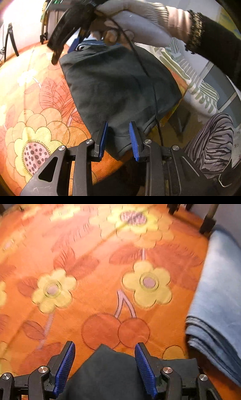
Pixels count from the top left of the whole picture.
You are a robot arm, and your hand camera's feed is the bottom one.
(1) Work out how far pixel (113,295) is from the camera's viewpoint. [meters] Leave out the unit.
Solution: 0.160
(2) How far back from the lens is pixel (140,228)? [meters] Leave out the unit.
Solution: 0.202
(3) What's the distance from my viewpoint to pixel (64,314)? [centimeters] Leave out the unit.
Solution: 15.0
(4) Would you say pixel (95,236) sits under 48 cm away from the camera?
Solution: Yes
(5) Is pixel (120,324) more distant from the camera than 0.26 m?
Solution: No
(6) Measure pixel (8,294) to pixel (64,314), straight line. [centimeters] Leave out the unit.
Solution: 11.9
